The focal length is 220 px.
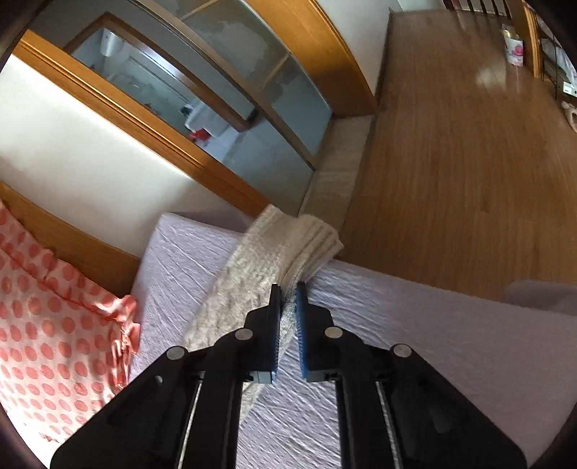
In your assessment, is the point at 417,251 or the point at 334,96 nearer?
the point at 417,251

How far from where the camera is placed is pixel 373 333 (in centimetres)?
10.3

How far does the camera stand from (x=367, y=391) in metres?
0.051

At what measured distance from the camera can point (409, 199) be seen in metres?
0.770

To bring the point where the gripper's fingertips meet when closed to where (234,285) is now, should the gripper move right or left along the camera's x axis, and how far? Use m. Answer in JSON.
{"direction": "left", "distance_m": 0.046}

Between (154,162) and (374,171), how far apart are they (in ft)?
2.815

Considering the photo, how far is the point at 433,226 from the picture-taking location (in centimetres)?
67.5

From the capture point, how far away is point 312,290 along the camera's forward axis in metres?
0.136

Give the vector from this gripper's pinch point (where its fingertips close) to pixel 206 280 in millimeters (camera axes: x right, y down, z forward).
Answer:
(-82, 7, 79)

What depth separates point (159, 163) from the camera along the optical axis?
1.247 feet

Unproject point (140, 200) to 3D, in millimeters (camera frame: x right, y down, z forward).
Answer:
(-292, -71, 367)

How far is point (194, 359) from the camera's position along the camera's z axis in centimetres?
7.0

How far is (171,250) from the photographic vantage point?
0.296 m

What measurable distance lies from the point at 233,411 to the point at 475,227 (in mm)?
840

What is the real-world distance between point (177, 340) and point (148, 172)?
0.331m

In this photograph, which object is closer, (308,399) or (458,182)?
(308,399)

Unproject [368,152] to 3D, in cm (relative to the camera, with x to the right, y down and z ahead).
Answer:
(37.8, -40.0, 98.0)

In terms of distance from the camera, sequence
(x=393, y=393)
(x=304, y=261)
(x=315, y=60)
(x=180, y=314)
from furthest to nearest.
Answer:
(x=315, y=60), (x=180, y=314), (x=304, y=261), (x=393, y=393)

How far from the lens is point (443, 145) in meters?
0.745

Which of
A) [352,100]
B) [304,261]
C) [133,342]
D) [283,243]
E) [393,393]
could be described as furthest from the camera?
[352,100]

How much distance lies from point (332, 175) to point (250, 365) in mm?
1072

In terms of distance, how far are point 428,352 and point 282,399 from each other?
0.293 feet

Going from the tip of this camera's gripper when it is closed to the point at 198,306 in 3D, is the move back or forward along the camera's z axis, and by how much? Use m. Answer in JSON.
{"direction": "forward", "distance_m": 0.071}

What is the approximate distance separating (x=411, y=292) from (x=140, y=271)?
42.6 centimetres

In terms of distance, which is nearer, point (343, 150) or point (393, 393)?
point (393, 393)

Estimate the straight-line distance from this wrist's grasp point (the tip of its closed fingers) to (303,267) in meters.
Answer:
0.021

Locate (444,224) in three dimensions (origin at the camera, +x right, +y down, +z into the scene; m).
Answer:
(0.541, -0.040, 0.652)
